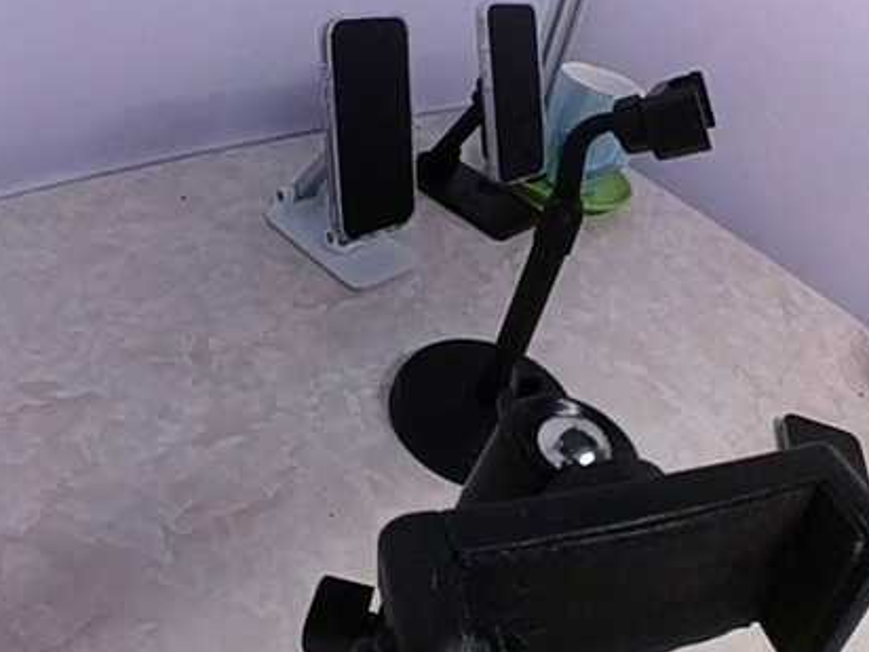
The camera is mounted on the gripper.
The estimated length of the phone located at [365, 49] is 0.146 m.
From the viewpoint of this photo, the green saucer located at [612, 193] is 0.715 m away.
